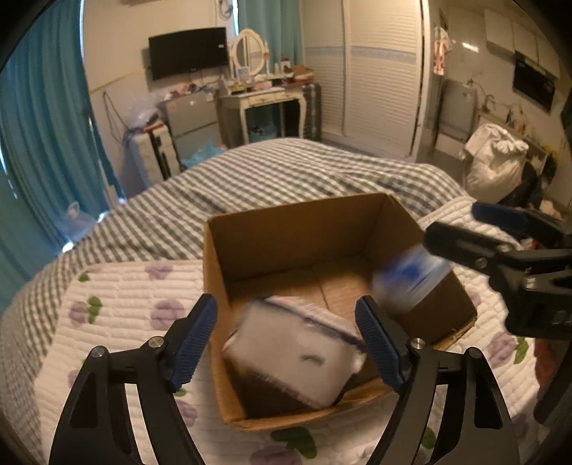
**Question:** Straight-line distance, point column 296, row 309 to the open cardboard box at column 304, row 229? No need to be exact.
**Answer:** It's about 0.13 m.

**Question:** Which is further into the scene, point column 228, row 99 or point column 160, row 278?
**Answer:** Looks like point column 228, row 99.

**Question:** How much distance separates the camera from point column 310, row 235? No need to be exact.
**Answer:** Depth: 0.26 m.

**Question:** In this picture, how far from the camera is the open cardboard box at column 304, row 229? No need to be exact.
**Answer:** Around 0.25 m.

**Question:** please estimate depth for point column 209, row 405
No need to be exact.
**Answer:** Close to 0.17 m.

